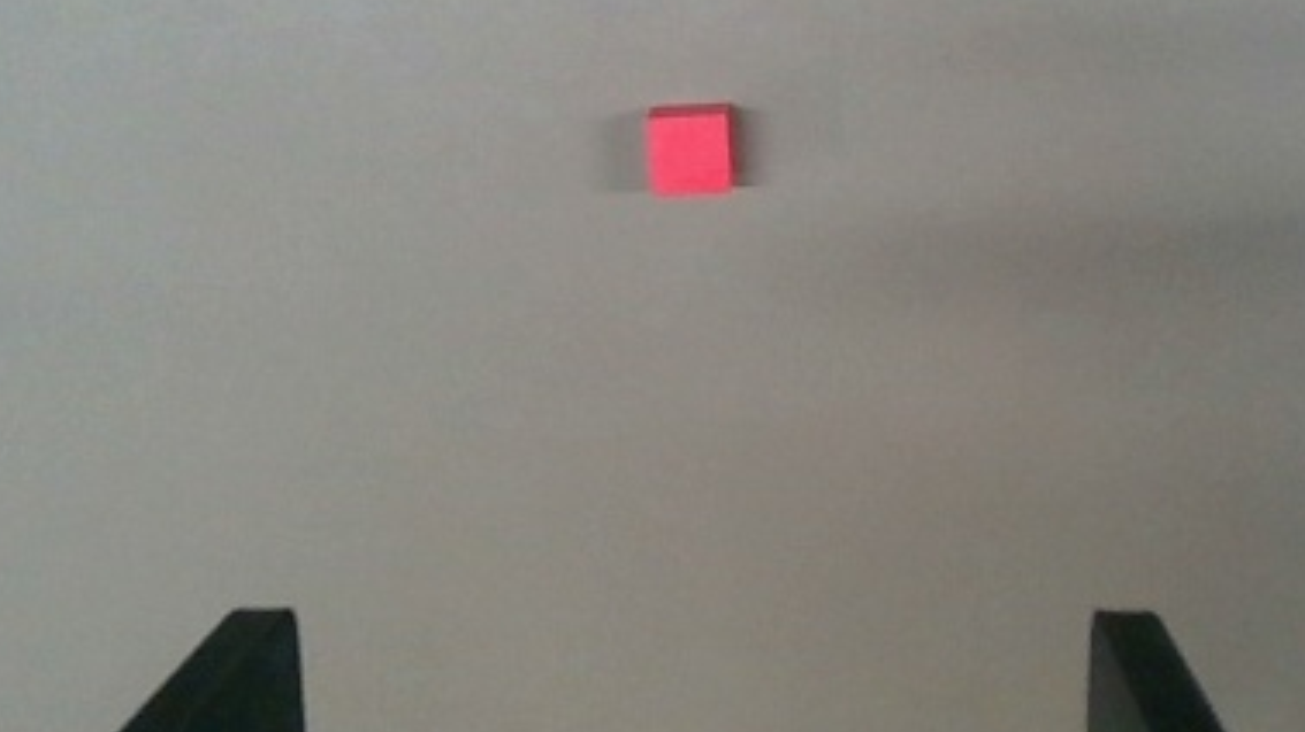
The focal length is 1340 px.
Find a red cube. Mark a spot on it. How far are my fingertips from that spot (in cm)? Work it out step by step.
Where the fingertips would meet: at (700, 700), depth ≈ 16.4 cm
Red cube: at (688, 146), depth ≈ 57.8 cm
Ahead = object depth - fingertip depth = 57.8 - 16.4 = 41.4 cm
Right of the fingertips ≈ -3.1 cm
Down from the fingertips ≈ -8.3 cm
Total distance = sqrt(ahead^2 + right^2 + down^2) = sqrt(41.4^2 + (-3.1)^2 + (-8.3)^2) = 42.3 cm
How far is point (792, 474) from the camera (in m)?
0.64
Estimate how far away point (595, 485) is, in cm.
63.9
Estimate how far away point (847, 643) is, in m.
0.66
